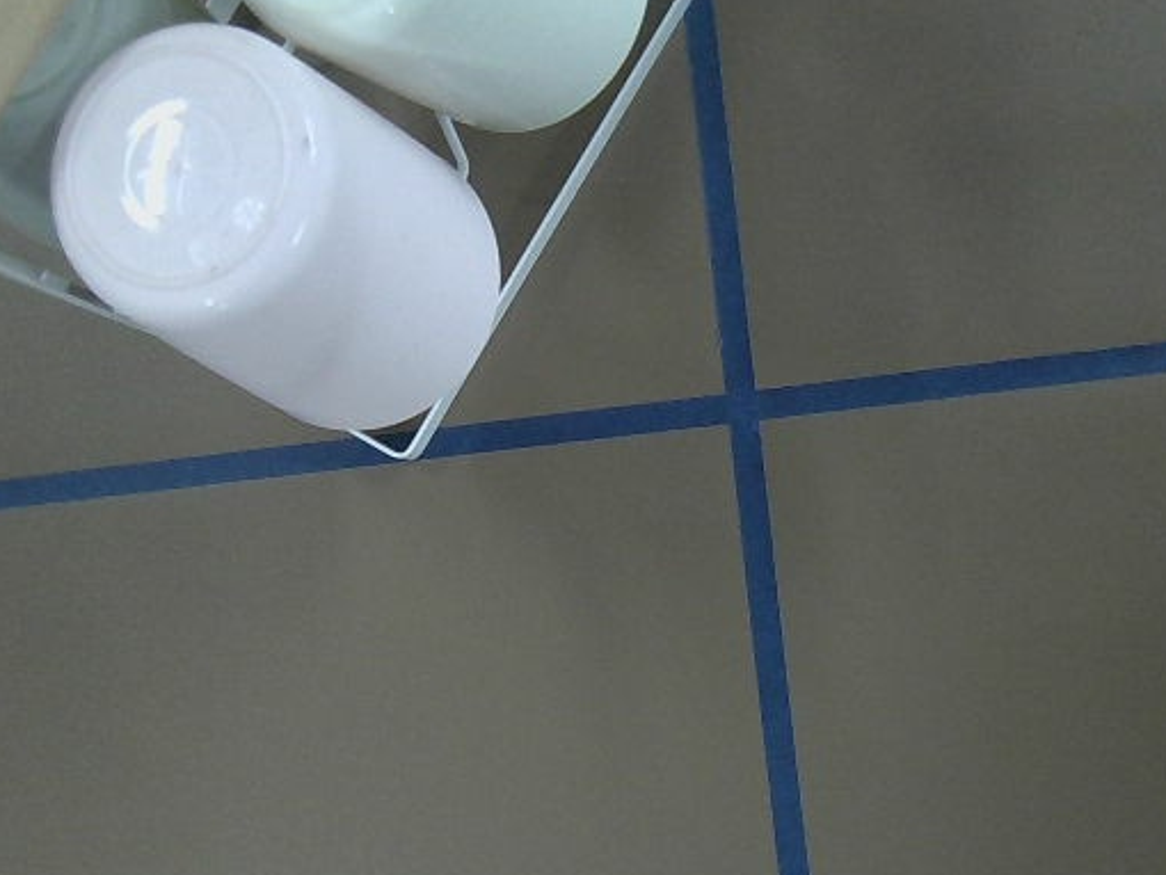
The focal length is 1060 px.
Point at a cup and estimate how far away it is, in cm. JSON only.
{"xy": [259, 218], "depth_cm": 19.9}
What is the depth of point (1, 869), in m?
0.360
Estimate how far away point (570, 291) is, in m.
0.350
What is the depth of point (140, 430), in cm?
35.7
